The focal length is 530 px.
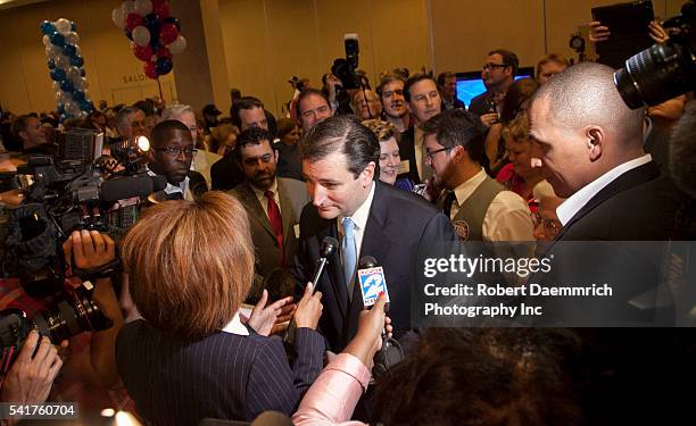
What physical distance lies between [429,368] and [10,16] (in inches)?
611

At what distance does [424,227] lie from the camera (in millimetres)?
1708

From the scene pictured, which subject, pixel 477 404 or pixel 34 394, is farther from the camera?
pixel 34 394

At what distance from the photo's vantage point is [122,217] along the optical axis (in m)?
1.68

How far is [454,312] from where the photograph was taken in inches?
55.9

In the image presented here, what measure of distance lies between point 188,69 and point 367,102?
5.22 meters

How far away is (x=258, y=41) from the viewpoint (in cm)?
1120

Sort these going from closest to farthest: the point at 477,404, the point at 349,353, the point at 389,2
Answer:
the point at 477,404 → the point at 349,353 → the point at 389,2

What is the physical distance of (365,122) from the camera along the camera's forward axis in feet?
8.00

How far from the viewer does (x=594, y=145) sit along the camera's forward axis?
1.38 meters

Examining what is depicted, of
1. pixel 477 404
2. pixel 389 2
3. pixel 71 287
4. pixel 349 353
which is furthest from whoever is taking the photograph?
pixel 389 2

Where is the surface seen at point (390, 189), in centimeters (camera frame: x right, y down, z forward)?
(15, -8, 185)

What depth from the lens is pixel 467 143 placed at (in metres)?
2.15

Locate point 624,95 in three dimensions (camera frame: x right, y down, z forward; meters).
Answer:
(0.65, -0.28, 1.24)

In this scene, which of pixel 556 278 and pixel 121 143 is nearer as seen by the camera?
pixel 556 278

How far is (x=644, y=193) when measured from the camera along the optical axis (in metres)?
1.21

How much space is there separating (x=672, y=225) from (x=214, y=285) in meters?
0.97

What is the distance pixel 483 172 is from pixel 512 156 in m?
0.25

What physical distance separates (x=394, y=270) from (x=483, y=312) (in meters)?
0.42

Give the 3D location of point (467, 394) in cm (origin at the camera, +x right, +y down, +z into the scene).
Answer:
(15, 22, 64)

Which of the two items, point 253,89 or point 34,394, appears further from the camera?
point 253,89

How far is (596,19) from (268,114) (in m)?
2.36

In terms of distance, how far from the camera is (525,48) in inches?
240
